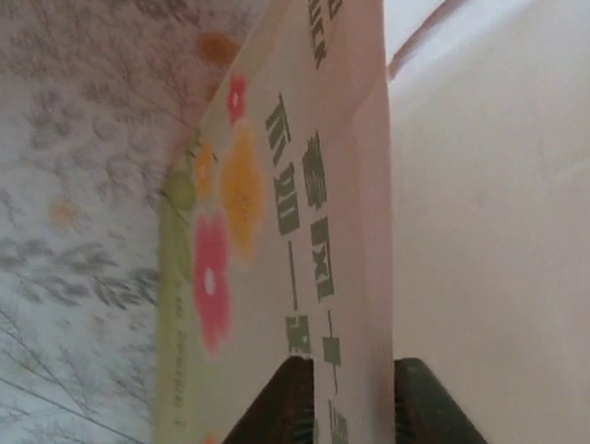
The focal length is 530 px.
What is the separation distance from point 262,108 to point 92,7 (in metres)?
0.239

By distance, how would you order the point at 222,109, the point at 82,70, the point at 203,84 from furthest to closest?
1. the point at 203,84
2. the point at 82,70
3. the point at 222,109

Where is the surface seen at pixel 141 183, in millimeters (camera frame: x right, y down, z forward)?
(-96, -25, 340)

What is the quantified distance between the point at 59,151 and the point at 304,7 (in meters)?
0.225

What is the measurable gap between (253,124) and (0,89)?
20.9cm

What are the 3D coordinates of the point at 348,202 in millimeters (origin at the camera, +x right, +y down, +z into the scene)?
(13, -5, 124)

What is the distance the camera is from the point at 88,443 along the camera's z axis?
0.291m

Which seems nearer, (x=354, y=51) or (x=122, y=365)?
(x=354, y=51)

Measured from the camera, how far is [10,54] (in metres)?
0.331

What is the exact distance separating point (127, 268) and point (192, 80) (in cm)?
14.1

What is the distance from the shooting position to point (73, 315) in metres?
0.305

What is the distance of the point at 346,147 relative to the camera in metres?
0.127

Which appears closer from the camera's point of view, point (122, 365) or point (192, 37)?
point (122, 365)

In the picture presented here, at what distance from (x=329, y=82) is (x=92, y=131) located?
244 millimetres

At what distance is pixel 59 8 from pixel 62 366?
22.7cm

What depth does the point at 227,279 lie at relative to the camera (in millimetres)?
218

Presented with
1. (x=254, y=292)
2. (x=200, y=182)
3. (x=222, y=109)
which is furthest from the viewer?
(x=200, y=182)

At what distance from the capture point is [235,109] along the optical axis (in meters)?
0.219

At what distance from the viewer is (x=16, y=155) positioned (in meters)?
0.317

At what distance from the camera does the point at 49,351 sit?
0.296m

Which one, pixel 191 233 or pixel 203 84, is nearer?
pixel 191 233

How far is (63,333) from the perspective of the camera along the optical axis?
11.84 inches

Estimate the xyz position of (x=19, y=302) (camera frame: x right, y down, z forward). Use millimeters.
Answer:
(-148, 43, 297)
